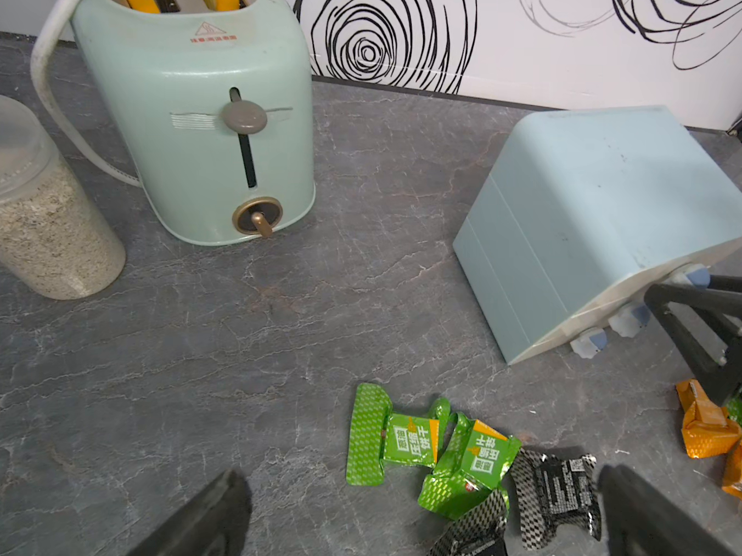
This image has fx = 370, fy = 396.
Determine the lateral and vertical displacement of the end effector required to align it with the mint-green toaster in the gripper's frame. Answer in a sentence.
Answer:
Slide 126 mm to the left and 86 mm up.
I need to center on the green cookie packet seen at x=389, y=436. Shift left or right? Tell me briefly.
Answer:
Left, judging by the image.
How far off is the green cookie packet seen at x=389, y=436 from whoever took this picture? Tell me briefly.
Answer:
Looks like 277 mm.
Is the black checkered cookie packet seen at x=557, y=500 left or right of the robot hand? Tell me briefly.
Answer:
Right, judging by the image.
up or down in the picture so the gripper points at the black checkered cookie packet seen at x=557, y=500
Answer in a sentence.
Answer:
I'd say down.
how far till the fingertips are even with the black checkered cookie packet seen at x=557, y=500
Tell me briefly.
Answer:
Roughly 119 mm ahead of the tips.
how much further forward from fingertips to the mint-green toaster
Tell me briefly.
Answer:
About 171 mm along the axis.
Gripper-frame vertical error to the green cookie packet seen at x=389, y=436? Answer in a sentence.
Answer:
The TCP, moving up or down in gripper coordinates to center on the green cookie packet seen at x=389, y=436, needs to go 139 mm down.
